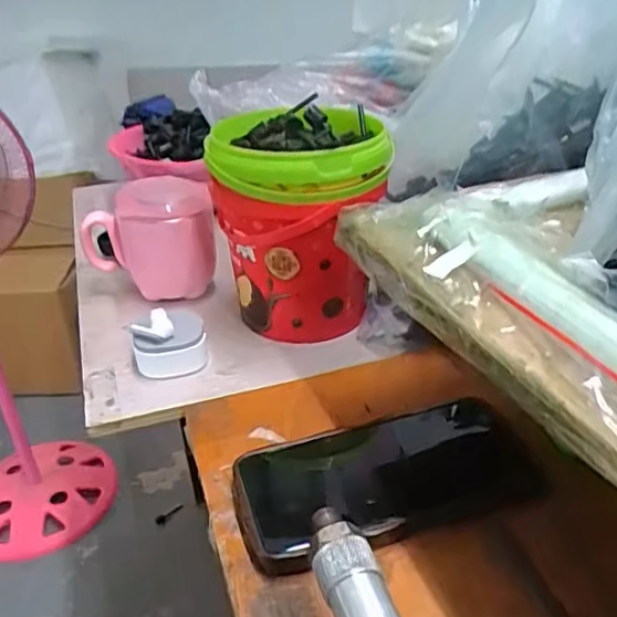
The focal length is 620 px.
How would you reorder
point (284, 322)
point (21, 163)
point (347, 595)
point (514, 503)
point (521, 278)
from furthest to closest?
point (21, 163), point (284, 322), point (514, 503), point (521, 278), point (347, 595)

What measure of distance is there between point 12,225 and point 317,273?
755 millimetres

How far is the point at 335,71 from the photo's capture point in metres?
0.688

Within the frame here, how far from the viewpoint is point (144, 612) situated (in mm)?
1087

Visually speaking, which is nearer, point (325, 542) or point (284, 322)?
point (325, 542)

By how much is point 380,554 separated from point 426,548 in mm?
23

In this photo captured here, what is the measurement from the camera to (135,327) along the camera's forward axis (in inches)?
18.00

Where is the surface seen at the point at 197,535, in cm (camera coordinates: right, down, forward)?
(-21.4, 43.8, 120.5)

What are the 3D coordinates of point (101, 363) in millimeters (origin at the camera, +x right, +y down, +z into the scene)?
(-154, 41, 465)

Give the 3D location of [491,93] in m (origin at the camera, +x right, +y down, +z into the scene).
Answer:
(0.155, -0.182, 0.529)

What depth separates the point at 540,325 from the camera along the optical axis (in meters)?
0.242

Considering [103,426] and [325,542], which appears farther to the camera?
[103,426]

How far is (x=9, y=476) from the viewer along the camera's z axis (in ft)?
4.336

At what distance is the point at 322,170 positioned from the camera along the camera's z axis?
0.405 meters

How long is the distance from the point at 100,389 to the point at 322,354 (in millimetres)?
167

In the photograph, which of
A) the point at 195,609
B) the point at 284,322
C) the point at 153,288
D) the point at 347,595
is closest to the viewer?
the point at 347,595

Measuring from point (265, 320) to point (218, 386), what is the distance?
69 millimetres

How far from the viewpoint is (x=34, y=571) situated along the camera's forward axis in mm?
1162

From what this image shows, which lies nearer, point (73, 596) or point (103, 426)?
point (103, 426)

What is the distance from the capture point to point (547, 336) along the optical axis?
0.774 ft

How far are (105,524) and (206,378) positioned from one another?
91.9 cm

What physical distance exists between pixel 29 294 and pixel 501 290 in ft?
4.399

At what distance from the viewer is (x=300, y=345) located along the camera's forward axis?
1.615 ft
